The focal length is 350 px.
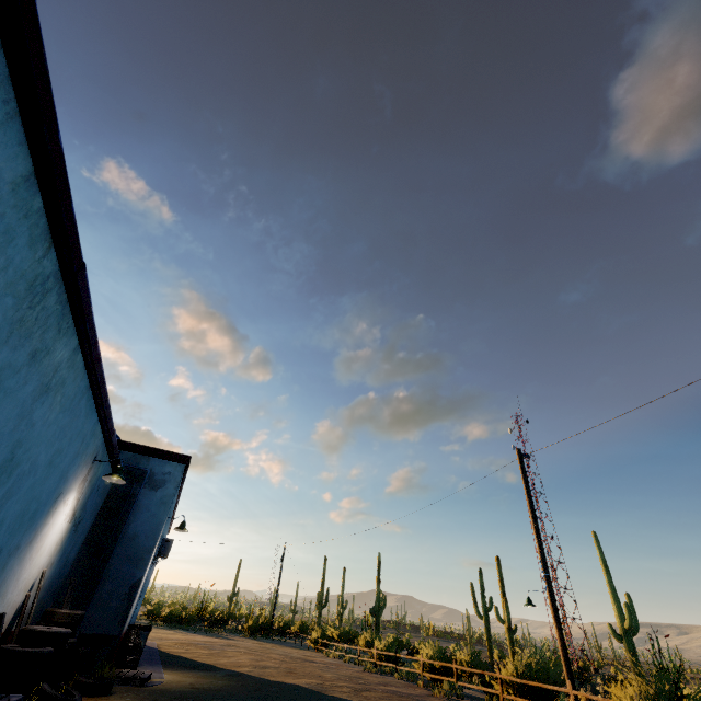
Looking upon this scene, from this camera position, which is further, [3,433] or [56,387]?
[56,387]

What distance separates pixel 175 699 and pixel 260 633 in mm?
38930

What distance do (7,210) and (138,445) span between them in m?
9.17

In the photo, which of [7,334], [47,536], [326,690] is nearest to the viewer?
[7,334]

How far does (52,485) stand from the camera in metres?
5.46

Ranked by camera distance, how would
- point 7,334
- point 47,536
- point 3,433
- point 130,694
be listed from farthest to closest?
point 130,694, point 47,536, point 3,433, point 7,334

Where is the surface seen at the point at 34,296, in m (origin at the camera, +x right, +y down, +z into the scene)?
(-3.06, -0.52, 3.39)

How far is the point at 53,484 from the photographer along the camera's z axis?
5484 millimetres

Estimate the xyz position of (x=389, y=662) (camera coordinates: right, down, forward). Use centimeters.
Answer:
(228, 1824, 2052)

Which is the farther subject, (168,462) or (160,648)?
(160,648)

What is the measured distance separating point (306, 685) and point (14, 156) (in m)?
13.1

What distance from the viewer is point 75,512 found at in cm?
711

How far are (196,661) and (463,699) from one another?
9.80 m

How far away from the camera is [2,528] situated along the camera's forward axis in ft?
14.4

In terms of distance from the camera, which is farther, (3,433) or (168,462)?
(168,462)

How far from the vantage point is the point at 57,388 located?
14.8ft

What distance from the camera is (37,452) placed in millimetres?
4598

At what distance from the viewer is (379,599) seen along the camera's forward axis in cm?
4125

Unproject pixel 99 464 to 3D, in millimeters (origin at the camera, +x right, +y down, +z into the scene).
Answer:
(-5471, 2491, 7629)

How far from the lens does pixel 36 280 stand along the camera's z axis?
11.0 feet

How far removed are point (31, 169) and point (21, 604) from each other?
7232 millimetres

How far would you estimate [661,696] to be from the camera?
7.33m

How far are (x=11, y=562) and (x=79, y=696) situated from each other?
7.55 ft
